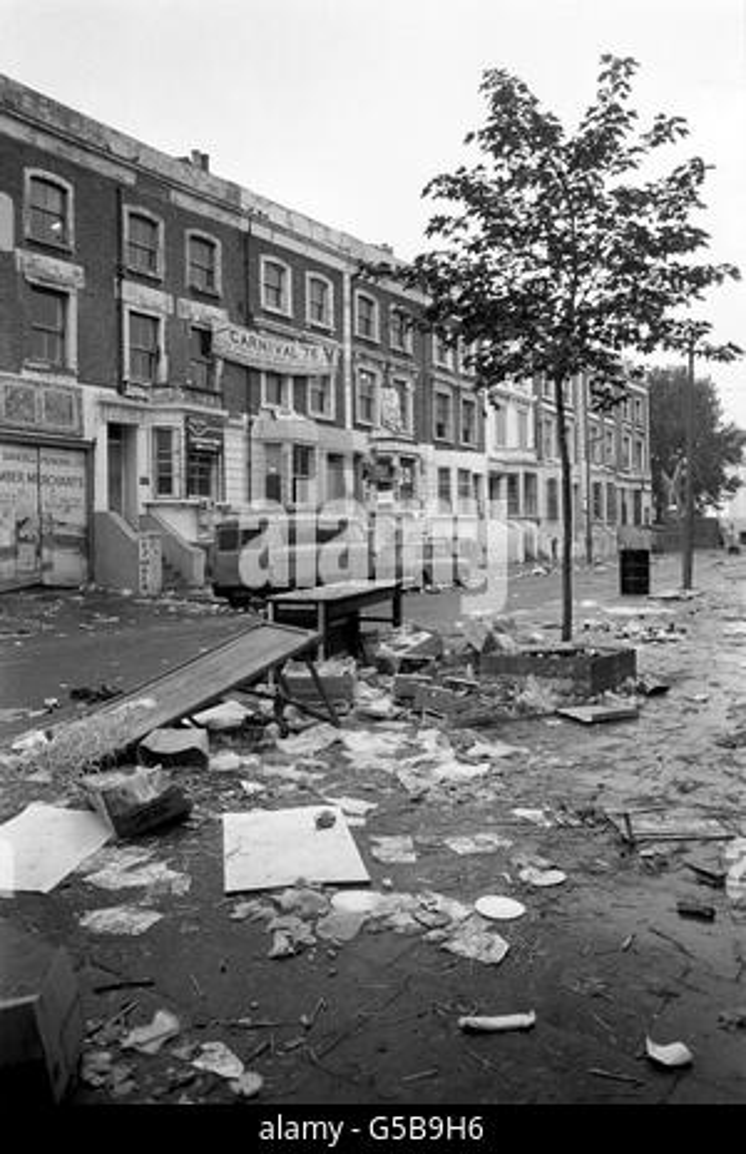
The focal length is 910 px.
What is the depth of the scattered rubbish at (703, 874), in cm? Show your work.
Opposite edges: (685, 867), (725, 876)
Actual span ≈ 18.7 cm
Span in the image = √((725 - 685)² + (876 - 867)²) = 41 px
Distance from the camera = focal length · actual span / span in the image = 910 · 18.7 / 41 = 415.0 cm
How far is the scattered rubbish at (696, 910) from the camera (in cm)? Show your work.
Opposite edges: (676, 906), (716, 915)
Actual span ≈ 16.9 cm
Span in the image = √((716 - 676)² + (915 - 906)²) = 41 px
Distance from the camera = focal length · actual span / span in the image = 910 · 16.9 / 41 = 375.1 cm
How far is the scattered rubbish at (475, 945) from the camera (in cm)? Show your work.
Opposite edges: (455, 928), (501, 962)
Actual span ≈ 22.0 cm
Span in the image = √((501 - 455)² + (962 - 928)²) = 57 px
Distance from the camera = focal length · actual span / span in the image = 910 · 22.0 / 57 = 351.2 cm
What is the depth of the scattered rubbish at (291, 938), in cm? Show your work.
Opposite edges: (270, 937), (315, 937)
Actual span ≈ 17.8 cm
Span in the image = 315 - 270 = 45 px
Distance from the camera = focal length · actual span / span in the image = 910 · 17.8 / 45 = 360.0 cm
